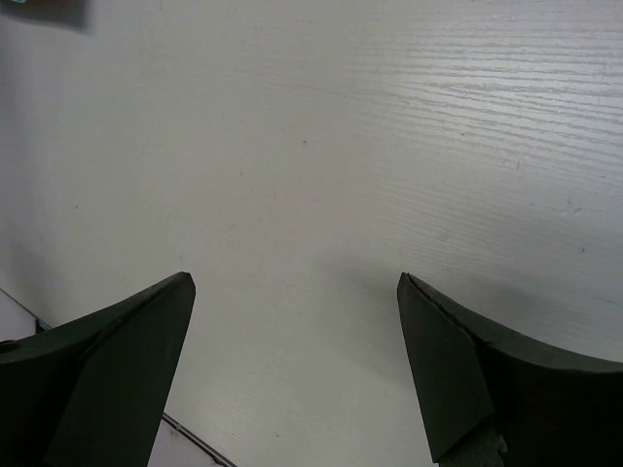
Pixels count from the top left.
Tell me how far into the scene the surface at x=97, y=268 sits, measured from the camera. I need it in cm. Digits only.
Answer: 48.4
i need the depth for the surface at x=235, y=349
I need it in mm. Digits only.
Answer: 376
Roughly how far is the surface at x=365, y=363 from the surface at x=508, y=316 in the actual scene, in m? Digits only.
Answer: 0.114
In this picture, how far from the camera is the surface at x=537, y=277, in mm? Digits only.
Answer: 229
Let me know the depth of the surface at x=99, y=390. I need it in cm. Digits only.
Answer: 8.4
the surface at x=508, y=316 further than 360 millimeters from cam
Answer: No.
